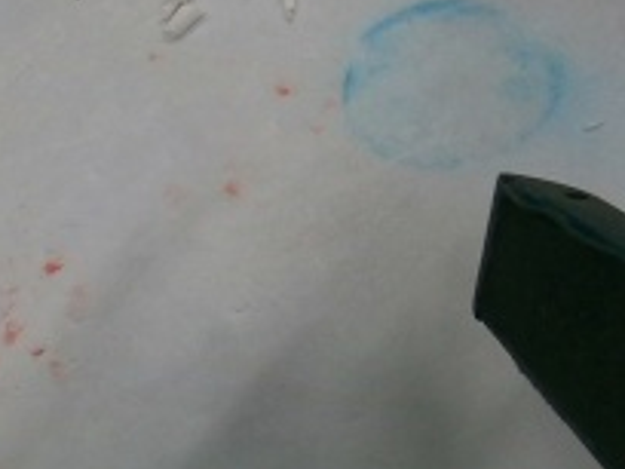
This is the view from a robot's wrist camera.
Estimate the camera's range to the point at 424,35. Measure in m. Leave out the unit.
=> 0.163
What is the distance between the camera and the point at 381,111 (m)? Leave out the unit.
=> 0.154
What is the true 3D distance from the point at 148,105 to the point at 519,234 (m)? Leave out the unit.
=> 0.109
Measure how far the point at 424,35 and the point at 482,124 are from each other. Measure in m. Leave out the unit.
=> 0.030
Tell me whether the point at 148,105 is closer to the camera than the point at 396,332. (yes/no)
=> No.
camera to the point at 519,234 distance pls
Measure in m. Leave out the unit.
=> 0.094
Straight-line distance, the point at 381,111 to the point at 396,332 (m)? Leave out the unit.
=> 0.053
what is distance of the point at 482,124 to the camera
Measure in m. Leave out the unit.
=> 0.147
